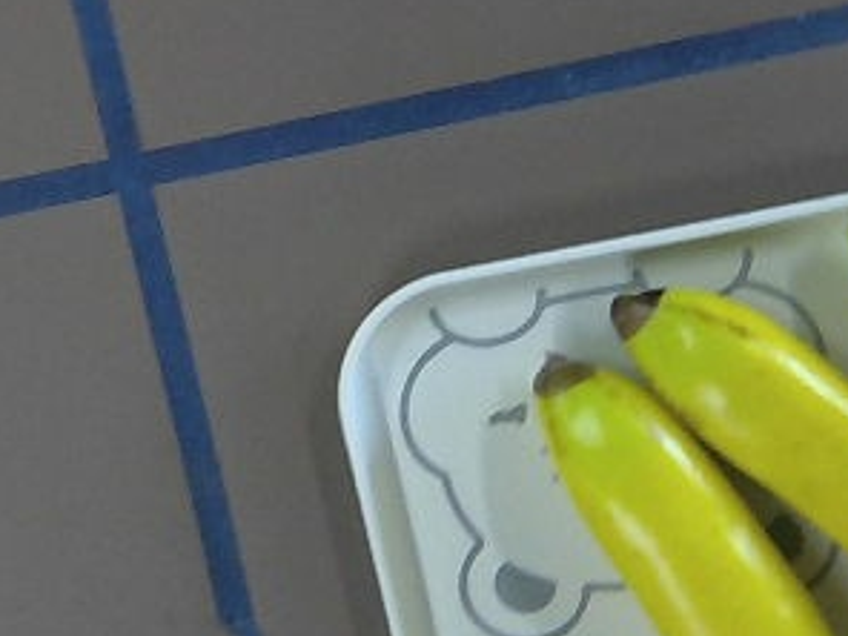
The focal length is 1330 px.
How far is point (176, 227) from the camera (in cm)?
36.4
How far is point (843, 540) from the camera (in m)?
0.331
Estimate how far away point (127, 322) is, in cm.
36.8
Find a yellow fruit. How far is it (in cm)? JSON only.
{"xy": [740, 623], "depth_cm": 33.3}
